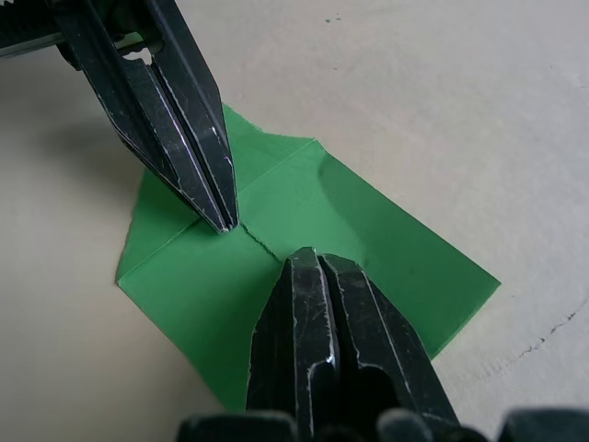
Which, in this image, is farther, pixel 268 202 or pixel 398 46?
pixel 398 46

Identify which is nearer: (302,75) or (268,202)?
(268,202)

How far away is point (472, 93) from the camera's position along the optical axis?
14.0cm

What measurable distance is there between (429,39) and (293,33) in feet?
0.192

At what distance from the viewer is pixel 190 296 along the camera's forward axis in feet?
0.340

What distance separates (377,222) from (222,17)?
0.121 metres

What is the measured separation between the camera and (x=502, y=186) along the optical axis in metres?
0.121

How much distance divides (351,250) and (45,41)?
11.1 cm

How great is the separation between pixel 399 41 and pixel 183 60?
0.317 feet

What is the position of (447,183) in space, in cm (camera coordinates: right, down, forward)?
(5.1, -1.2, 12.1)

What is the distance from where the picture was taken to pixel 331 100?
5.47 inches

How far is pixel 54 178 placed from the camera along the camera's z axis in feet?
0.396

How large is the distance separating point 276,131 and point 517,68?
0.103 m

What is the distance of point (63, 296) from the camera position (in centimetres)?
10.3

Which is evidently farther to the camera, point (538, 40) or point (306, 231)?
point (538, 40)

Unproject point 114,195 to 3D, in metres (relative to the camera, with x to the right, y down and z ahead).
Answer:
(-0.060, -0.008, 0.119)

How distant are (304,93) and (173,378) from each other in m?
0.108

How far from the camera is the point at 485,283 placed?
102 millimetres

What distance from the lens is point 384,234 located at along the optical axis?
0.111 metres

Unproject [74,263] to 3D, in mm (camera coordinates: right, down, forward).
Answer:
(-67, 13, 108)

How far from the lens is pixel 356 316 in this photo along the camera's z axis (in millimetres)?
66
